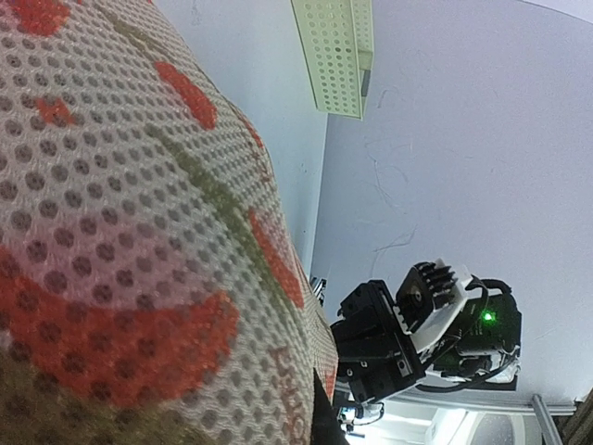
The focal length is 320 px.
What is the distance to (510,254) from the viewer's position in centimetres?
60.6

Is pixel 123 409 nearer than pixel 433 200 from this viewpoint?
Yes

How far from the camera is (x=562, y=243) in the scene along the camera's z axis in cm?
55.4

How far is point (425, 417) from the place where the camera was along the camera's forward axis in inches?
152.09

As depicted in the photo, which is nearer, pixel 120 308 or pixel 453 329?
pixel 120 308

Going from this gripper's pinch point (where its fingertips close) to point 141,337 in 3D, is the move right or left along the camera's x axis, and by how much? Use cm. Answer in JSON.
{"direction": "left", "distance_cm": 2.3}

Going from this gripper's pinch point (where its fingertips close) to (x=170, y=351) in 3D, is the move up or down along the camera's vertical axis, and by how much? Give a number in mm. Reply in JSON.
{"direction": "up", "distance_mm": 30}

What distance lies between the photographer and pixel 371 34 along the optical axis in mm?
552

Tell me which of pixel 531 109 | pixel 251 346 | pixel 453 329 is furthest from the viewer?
pixel 531 109

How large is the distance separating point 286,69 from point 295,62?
3.6 cm

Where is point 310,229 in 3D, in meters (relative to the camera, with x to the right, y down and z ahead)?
(0.046, 0.024, 0.660)

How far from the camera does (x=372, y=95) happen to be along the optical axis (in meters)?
0.641

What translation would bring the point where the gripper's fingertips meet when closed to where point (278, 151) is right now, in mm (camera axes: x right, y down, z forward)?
(-13, -139, 316)

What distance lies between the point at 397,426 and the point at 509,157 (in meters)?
4.962

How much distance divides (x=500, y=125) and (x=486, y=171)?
0.110m

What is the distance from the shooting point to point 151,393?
4.2cm

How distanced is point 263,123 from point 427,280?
24.7 centimetres

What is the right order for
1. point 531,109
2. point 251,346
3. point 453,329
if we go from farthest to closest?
point 531,109
point 453,329
point 251,346

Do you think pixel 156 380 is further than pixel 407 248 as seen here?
No

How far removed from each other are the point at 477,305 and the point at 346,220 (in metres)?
0.480

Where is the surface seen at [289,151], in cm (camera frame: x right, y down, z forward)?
(0.1, -9.5, 44.9)

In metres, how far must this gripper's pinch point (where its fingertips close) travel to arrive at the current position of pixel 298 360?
0.032

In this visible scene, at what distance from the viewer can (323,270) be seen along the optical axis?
756 millimetres

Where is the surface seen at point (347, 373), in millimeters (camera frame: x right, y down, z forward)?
(50, 132, 245)

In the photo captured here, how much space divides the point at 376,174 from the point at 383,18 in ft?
1.198

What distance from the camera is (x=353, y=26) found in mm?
356

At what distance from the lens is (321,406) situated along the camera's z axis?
2.74 inches
